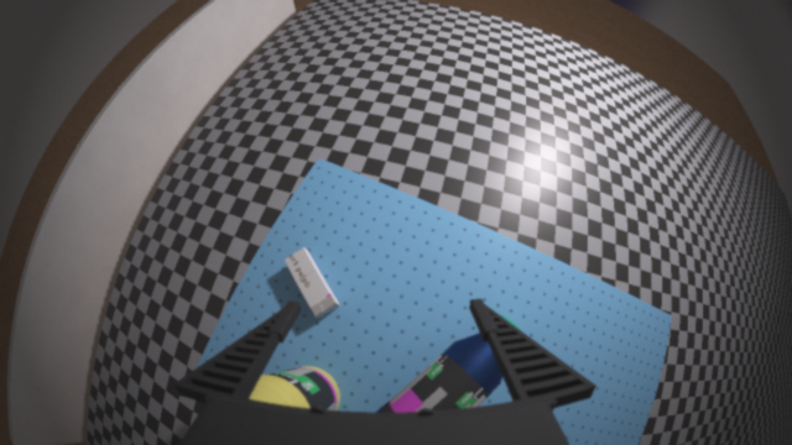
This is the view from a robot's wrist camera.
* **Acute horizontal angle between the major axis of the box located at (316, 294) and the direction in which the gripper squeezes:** 57°
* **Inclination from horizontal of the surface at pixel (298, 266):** 0°
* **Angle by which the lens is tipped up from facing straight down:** 23°
